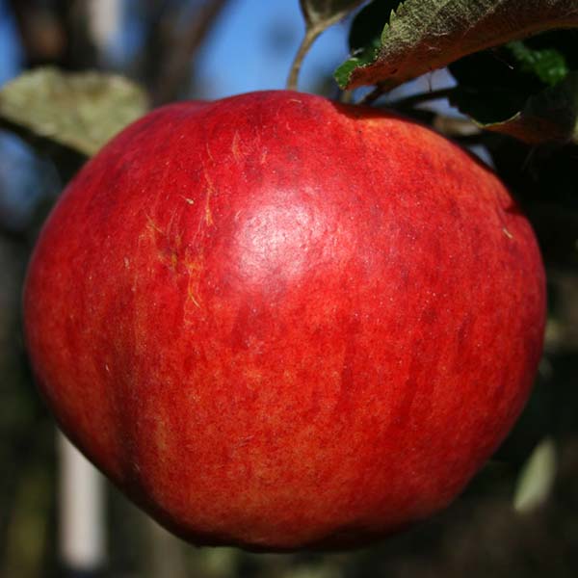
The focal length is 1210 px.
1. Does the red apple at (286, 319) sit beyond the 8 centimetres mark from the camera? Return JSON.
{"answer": true}
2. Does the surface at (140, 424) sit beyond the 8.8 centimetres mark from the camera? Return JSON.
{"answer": true}
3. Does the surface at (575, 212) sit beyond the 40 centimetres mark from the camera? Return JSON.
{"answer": false}
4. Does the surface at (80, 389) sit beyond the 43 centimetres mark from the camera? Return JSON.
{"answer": false}
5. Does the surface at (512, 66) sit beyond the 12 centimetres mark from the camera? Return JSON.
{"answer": true}
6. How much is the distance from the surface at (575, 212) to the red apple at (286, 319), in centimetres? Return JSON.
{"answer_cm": 6.5}
